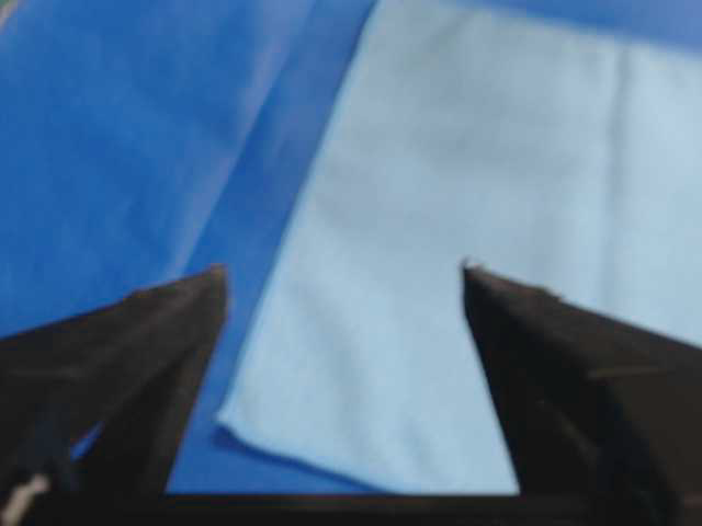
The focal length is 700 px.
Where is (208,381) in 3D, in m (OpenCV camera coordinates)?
(-0.057, 0.055, 0.311)

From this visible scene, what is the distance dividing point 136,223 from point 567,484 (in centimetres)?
27.0

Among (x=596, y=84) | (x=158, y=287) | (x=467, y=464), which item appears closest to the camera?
(x=158, y=287)

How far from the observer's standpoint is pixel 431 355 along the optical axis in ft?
1.05

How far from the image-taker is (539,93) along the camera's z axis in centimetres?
40.1

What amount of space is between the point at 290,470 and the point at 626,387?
8.81 inches

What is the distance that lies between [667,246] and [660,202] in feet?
0.10

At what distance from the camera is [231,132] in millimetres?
380

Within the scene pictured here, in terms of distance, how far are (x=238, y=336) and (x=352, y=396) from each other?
5.9 centimetres

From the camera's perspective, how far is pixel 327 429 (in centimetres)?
30.1

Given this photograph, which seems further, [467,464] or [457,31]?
[457,31]

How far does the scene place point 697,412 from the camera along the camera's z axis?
88mm

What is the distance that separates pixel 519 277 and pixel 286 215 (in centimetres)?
11.9

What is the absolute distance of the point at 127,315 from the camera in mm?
122

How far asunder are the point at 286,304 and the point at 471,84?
0.17 meters

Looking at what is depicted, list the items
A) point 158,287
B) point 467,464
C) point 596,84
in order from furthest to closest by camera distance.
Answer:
point 596,84
point 467,464
point 158,287

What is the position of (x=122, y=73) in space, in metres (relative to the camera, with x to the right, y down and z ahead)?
(-0.123, -0.106, 0.398)

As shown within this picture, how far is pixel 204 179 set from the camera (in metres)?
0.36

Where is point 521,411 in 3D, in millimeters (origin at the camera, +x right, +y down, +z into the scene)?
(35, 29, 133)

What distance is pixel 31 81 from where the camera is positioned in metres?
0.39

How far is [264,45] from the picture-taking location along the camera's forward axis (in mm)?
416
